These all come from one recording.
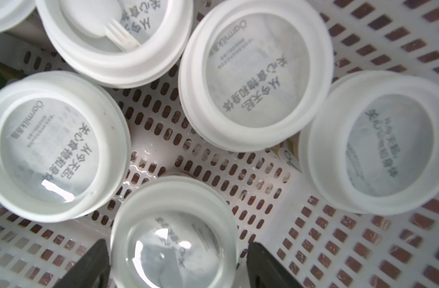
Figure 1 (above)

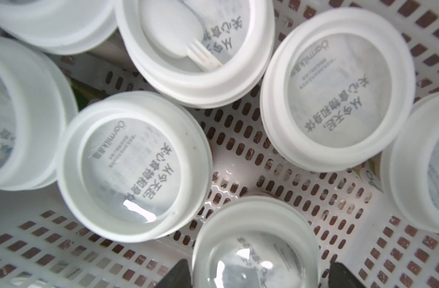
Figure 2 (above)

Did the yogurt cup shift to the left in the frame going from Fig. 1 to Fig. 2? no
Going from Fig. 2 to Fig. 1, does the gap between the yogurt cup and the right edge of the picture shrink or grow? grow
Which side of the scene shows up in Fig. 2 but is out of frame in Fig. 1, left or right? left
